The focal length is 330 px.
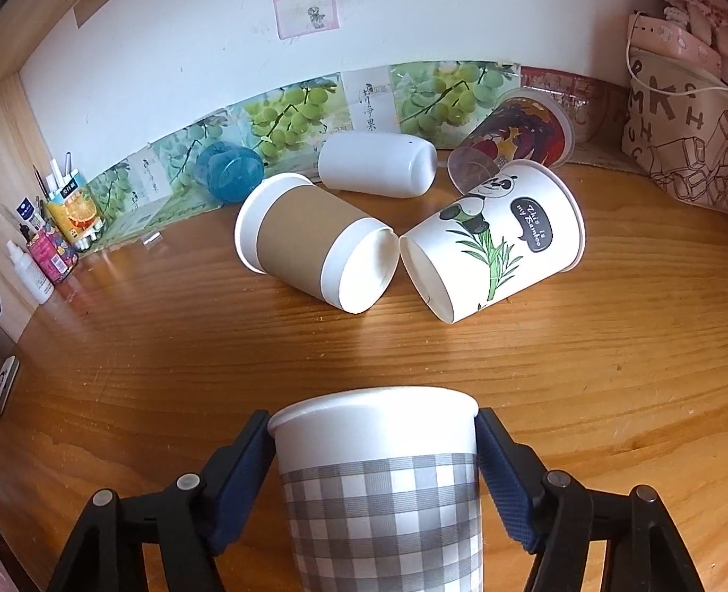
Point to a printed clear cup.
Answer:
(516,134)

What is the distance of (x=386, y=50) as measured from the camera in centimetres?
29.9

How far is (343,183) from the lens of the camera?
27.5 centimetres

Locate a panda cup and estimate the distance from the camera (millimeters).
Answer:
(497,240), 138 millimeters

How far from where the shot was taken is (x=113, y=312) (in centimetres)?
25.8

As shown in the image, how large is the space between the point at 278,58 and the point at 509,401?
0.42m

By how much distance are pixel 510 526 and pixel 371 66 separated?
1.367 feet

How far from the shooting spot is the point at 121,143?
14.81 inches

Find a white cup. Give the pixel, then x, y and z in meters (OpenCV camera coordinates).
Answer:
[376, 163], at (0.009, -0.106, 0.245)

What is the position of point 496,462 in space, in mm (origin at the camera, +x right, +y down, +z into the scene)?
(39, 48, 82)

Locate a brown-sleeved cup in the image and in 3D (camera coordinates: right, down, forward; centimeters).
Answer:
[312, 247], at (-2.7, -2.5, 16.9)

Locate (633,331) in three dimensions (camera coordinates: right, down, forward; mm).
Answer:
(158, 16, 143)

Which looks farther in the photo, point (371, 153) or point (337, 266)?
point (371, 153)

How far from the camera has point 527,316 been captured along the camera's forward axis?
0.549 feet

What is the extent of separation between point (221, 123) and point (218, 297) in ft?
0.93

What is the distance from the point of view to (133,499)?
0.06 metres

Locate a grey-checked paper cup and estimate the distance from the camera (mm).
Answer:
(378, 511), 66 mm

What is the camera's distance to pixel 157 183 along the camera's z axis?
1.435 ft

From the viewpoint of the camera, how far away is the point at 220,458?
8.0 centimetres

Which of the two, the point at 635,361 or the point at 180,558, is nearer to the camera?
the point at 180,558

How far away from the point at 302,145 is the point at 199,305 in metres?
0.27

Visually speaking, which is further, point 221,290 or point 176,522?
point 221,290
